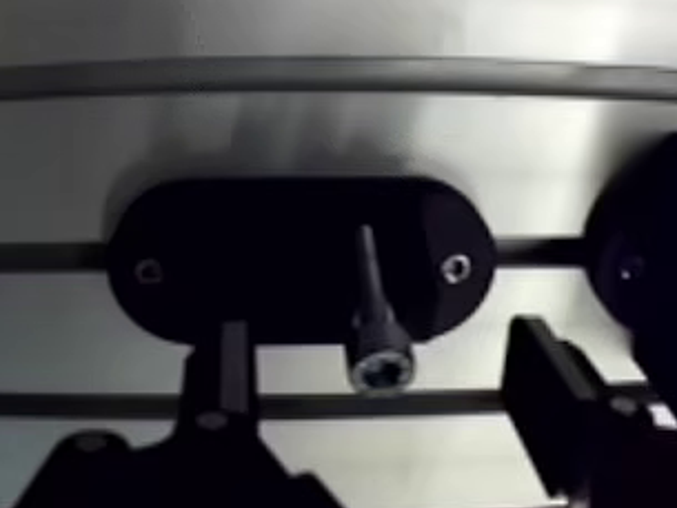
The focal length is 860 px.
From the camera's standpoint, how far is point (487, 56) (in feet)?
0.712

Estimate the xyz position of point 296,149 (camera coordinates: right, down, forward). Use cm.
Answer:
(-1.1, -2.7, 22.3)

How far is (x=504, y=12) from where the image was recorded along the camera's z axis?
0.213 meters

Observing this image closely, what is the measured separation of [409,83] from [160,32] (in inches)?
2.64

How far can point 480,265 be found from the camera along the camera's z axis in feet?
0.755

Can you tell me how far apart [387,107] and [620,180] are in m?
0.072

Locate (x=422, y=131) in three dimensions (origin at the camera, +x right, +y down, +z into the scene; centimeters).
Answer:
(2.3, -3.2, 22.5)

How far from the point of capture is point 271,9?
0.207 metres

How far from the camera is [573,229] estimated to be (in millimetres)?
240

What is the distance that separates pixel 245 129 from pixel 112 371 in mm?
83

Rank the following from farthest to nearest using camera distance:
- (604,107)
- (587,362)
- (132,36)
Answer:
(604,107) > (132,36) > (587,362)

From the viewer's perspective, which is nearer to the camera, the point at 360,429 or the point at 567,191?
the point at 567,191

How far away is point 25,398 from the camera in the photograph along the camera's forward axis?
0.825ft

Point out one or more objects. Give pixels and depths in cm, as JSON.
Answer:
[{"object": "black oval holder", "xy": [231, 256], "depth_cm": 21.7}, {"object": "small socket-head bolt", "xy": [371, 311], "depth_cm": 19.7}]

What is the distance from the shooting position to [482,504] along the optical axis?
27.7 cm

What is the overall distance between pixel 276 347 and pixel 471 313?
0.187ft

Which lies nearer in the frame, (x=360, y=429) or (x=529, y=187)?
(x=529, y=187)

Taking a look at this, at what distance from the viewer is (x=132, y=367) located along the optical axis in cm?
24.4
